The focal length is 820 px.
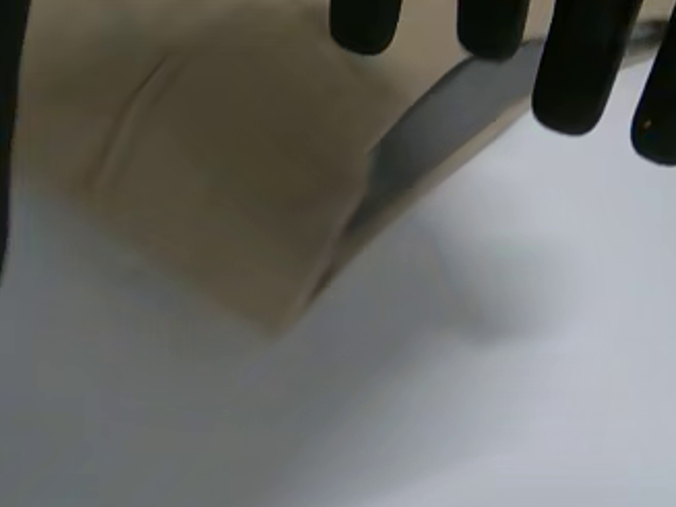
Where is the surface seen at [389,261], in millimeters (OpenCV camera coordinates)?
(12, 2, 188)

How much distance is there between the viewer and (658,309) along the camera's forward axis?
25.1 cm

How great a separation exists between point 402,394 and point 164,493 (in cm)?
5.7

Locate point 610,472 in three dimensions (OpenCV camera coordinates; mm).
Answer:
(67, 54, 197)

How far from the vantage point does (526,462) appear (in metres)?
0.181

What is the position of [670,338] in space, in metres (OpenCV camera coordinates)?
(0.102, 0.026, 0.247)

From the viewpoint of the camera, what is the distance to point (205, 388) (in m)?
0.146

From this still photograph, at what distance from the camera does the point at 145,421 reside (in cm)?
13.7

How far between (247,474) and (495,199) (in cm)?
11.7

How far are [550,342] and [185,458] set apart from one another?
0.354 feet

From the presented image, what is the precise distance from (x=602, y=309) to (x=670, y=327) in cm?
3.5

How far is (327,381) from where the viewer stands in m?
0.161

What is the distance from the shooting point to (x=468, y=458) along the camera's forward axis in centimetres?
17.2

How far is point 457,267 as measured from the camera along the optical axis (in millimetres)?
201

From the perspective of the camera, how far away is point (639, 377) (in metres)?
0.225

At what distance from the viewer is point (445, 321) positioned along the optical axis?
0.619 ft
